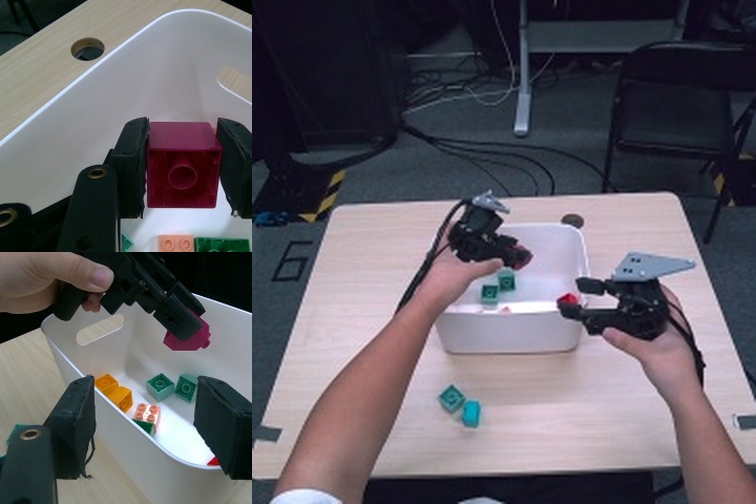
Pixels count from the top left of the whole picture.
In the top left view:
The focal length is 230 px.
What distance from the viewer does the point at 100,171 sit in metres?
0.073

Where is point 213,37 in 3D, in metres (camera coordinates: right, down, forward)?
(0.068, -0.069, 0.169)

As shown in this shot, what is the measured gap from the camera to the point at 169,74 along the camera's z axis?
8.05 inches

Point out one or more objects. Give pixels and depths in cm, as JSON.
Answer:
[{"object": "magenta brick", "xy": [183, 163], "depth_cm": 8.5}]

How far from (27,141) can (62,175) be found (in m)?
0.055

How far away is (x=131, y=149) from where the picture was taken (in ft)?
0.254

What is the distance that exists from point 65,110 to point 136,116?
91mm

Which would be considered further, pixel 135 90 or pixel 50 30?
pixel 50 30

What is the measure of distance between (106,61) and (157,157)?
0.078 m

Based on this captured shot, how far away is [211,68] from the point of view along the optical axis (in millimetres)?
193

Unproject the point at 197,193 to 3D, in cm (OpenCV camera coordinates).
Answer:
(3.0, 2.8, 9.1)

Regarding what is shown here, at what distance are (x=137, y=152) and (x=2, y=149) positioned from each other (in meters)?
0.075

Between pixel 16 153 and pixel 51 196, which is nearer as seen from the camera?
pixel 16 153

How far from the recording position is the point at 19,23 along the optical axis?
135.2 cm

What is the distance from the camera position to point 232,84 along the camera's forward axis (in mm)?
308

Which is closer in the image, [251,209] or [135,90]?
[251,209]

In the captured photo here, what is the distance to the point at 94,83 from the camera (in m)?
0.145

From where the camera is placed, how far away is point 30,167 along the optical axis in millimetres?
142
